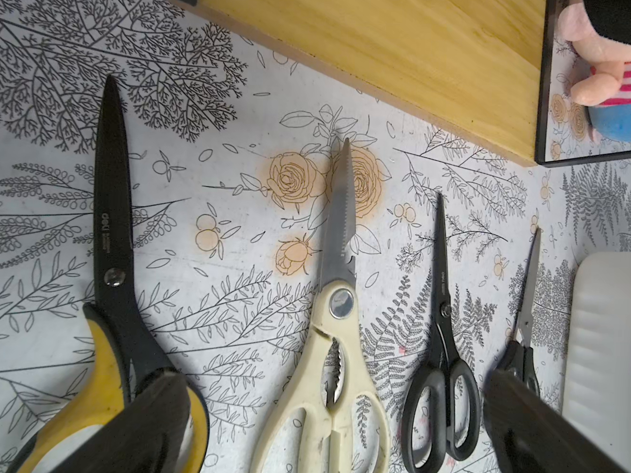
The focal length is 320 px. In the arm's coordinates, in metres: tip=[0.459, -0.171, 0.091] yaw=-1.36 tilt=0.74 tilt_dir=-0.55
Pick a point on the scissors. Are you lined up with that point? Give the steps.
Scissors: at (335, 313)
Spot straight below the gripper: (247, 319)
Gap right in the image ≈ 0.044 m
Gap up in the image ≈ 0.000 m
Image right, in the arm's axes = (cos(yaw), sin(yaw)) = (cos(-1.36), sin(-1.36)) = (0.209, -0.978)
Image up, in the arm's axes = (-sin(yaw), cos(yaw)) = (0.978, 0.209)
Move = gap right × image right + gap up × image up = 0.044 × (0.209, -0.978) + 0.000 × (0.978, 0.209) = (0.009, -0.043) m
Target = tip + move = (0.459, -0.171) + (0.009, -0.043) = (0.468, -0.214) m
Length of the move = √(0.009² + (-0.043)²) = 0.044 m
Lined up (within 0.02 m)? 0.044 ≥ 0.02, so no
